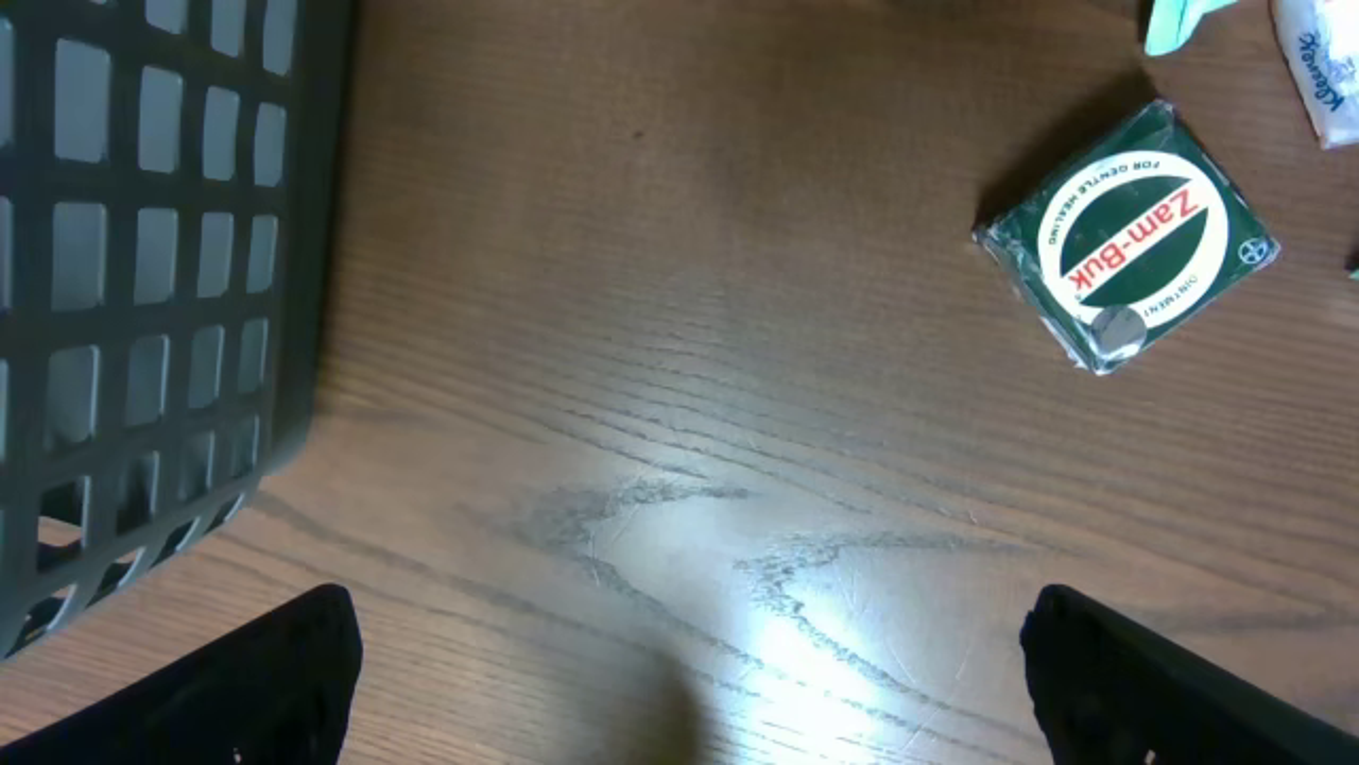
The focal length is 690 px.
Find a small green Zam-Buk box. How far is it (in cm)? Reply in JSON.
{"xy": [1134, 236], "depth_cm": 21.5}
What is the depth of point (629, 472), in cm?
28.3
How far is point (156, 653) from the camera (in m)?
0.344
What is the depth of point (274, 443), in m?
0.274
